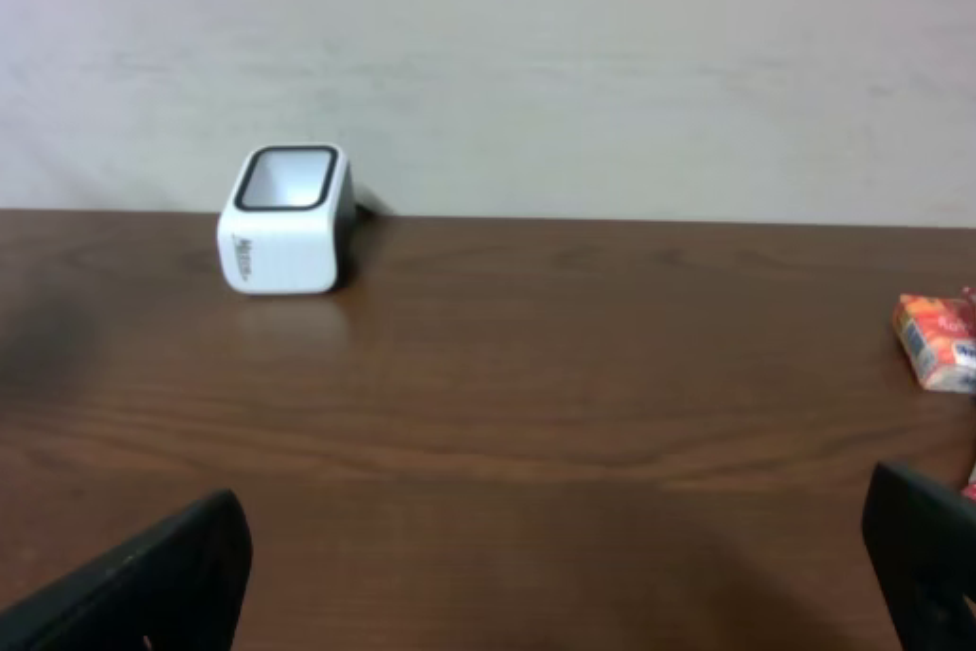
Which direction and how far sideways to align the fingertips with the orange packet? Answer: 0.261 m to the right
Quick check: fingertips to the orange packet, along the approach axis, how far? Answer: approx. 0.297 m
